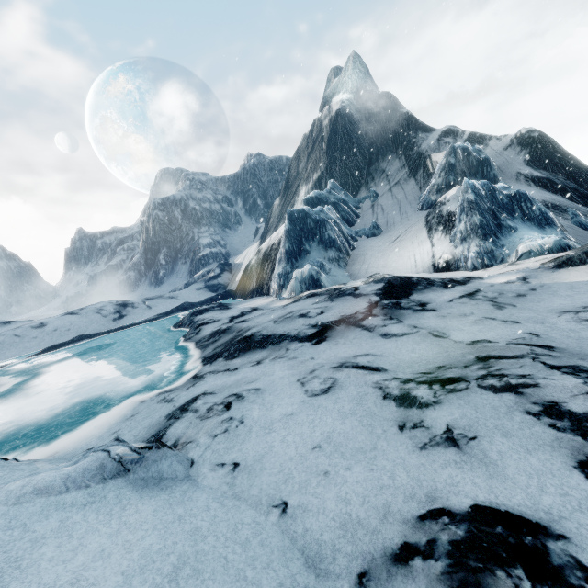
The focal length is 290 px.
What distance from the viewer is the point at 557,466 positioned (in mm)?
3170

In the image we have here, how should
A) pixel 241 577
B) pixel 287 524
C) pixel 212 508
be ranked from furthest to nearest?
1. pixel 212 508
2. pixel 287 524
3. pixel 241 577

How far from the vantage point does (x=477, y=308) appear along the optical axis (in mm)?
9852

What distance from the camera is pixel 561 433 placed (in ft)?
11.5

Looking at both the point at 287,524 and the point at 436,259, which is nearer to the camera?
the point at 287,524

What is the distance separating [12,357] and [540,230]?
4129cm

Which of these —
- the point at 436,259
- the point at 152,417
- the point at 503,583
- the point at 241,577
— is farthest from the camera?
the point at 436,259

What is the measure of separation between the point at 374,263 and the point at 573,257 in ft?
40.3

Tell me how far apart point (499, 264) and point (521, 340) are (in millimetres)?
12464

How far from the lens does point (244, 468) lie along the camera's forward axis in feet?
14.5

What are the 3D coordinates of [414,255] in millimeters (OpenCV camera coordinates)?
(9009, -2843, 21922)

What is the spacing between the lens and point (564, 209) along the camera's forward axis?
22453mm

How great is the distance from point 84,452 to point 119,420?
3.22 m

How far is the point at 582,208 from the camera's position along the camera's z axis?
2272 cm

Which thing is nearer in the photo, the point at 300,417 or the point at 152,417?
the point at 300,417

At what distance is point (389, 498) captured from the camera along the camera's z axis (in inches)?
131

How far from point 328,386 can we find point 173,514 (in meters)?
3.69

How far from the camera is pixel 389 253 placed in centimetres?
2406

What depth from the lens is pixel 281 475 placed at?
4129mm

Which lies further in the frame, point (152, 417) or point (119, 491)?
point (152, 417)

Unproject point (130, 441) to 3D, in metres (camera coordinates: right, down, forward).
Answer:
(-3.67, 3.30, 6.58)

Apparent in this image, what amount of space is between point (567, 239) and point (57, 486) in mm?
24406

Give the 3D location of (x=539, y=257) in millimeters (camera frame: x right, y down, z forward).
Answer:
(12343, -1823, 14766)
